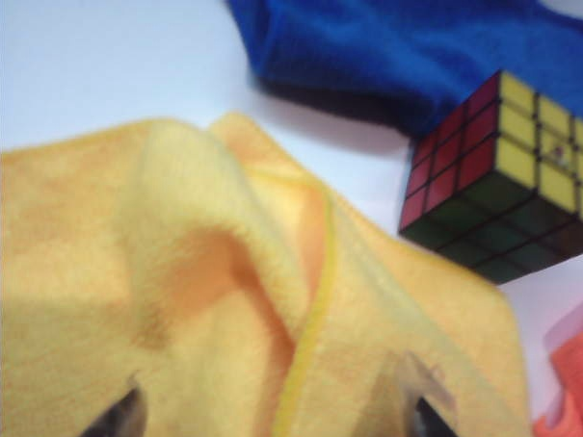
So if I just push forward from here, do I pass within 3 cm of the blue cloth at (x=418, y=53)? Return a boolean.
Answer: false
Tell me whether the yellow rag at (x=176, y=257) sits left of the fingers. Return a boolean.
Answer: true
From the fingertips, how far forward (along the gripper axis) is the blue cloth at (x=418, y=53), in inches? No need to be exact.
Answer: Looks like 8 in.
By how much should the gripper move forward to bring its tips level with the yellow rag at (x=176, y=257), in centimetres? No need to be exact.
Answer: Something like 3 cm.
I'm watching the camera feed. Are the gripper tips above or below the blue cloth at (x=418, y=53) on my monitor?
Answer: The gripper tips appear below the blue cloth at (x=418, y=53) in the camera image.
